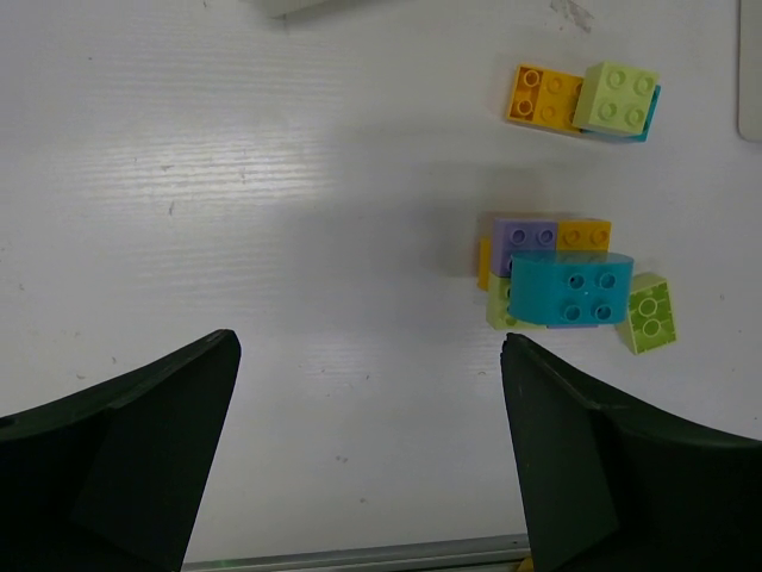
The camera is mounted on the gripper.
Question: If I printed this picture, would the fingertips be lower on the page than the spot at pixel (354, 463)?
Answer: No.

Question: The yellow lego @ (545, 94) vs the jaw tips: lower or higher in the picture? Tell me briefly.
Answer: The yellow lego @ (545, 94) is higher in the picture.

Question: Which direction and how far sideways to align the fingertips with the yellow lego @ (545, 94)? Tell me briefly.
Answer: It's 10.3 cm to the right.

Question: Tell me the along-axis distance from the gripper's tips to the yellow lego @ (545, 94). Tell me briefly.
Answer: About 18.5 cm along the axis.

